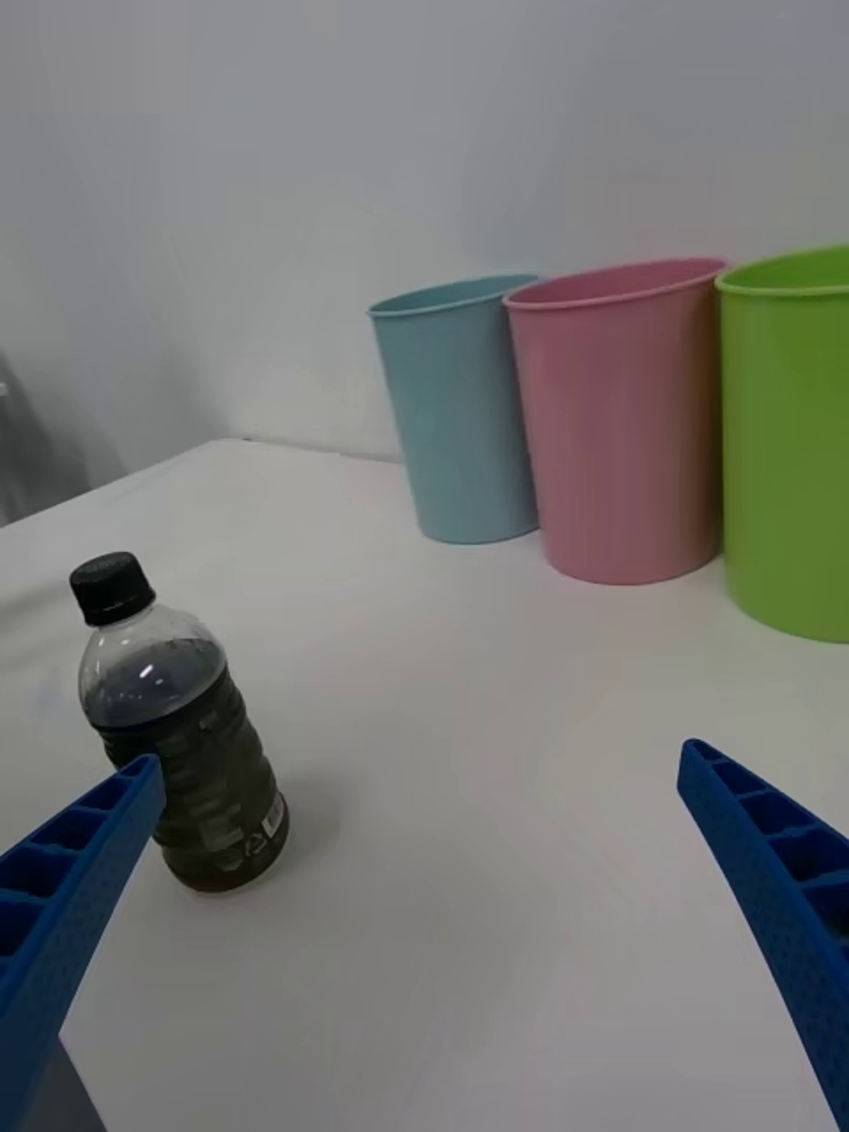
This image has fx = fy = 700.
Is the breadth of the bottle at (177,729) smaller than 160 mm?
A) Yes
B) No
A)

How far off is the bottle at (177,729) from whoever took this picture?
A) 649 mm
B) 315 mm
B)

